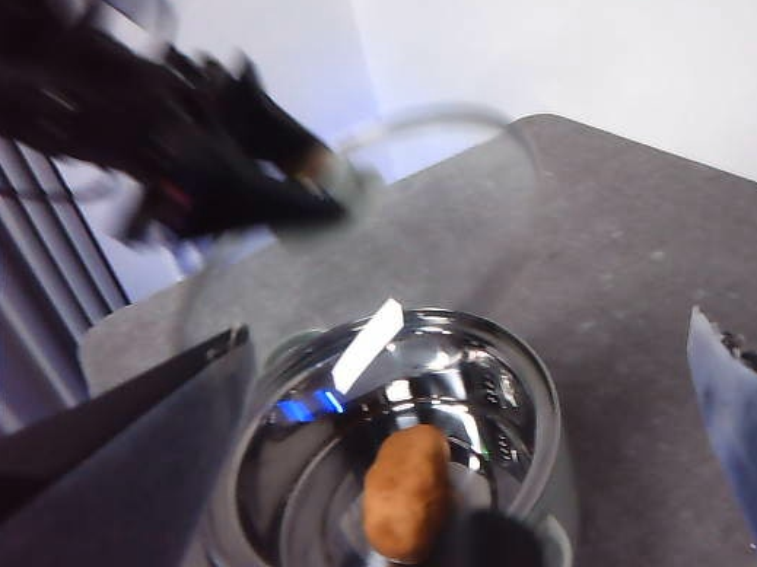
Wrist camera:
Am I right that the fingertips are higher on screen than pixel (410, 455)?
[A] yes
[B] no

[A] yes

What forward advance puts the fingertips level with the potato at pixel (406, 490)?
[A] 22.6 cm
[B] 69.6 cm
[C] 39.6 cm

[A] 22.6 cm

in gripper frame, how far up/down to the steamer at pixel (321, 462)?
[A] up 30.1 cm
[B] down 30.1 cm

[B] down 30.1 cm

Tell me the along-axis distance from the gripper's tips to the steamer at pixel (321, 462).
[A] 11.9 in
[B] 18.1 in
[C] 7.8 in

[A] 11.9 in

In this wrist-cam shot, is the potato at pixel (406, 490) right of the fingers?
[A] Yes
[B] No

[B] No

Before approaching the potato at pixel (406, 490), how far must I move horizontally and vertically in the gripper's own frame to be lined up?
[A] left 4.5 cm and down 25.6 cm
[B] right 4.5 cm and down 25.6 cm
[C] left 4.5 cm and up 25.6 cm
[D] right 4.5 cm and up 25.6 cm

[A] left 4.5 cm and down 25.6 cm

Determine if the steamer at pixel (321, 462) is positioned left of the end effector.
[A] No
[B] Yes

[B] Yes

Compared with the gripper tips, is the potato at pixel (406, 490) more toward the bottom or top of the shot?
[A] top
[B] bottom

[B] bottom

